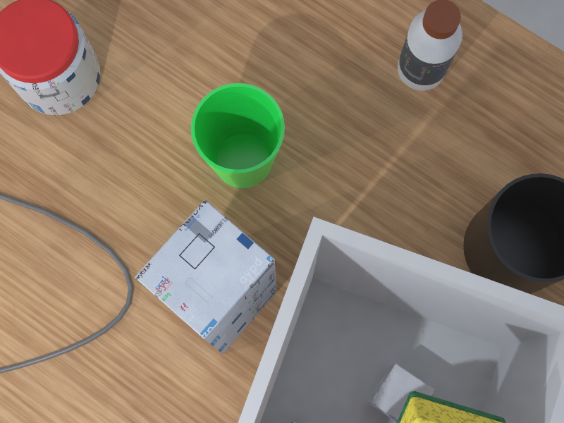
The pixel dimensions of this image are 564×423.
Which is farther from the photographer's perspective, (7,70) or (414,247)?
(414,247)

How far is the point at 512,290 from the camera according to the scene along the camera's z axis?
2.013ft

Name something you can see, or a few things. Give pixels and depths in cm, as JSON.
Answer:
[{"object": "bottle", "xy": [430, 46], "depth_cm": 78.2}, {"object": "box", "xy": [211, 276], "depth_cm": 63.8}]

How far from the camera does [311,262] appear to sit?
0.618 m

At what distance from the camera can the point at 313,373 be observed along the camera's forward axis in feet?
2.679

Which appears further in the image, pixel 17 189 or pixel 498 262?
pixel 17 189

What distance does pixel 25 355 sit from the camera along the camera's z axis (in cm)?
82.3

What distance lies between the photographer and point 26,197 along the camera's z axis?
85.3cm

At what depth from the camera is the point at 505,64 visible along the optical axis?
2.883 ft

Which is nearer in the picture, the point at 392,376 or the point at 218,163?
the point at 392,376

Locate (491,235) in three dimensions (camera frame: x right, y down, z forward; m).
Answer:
(0.169, 0.020, 0.742)

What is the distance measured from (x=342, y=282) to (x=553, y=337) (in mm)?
197

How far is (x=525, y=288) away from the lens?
2.553 feet

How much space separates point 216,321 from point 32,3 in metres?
0.343

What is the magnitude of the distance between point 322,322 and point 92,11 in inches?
14.69

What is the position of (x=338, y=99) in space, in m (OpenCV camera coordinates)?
(0.053, -0.106, 0.872)

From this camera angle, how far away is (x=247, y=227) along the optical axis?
847 mm

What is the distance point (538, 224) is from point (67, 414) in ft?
1.503
